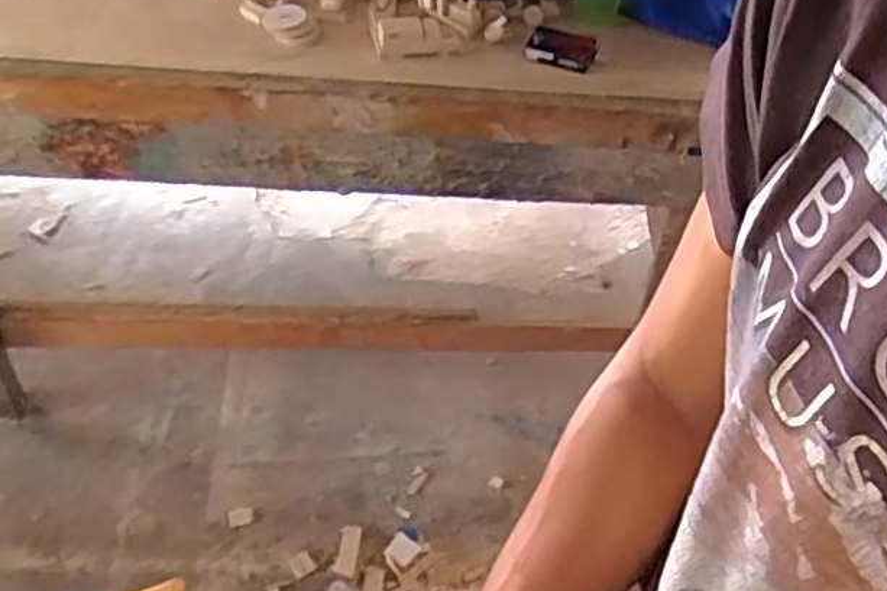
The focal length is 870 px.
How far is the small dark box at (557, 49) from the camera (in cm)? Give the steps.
Edge pixels: (526, 41), (596, 57)
True size: about 9.9 cm
Size in pixels = sqrt((596 - 526)^2 + (57 - 41)^2) = 72 px
Depth = focal length * true size / size in pixels = 870 * 9.9 / 72 = 119.6 cm
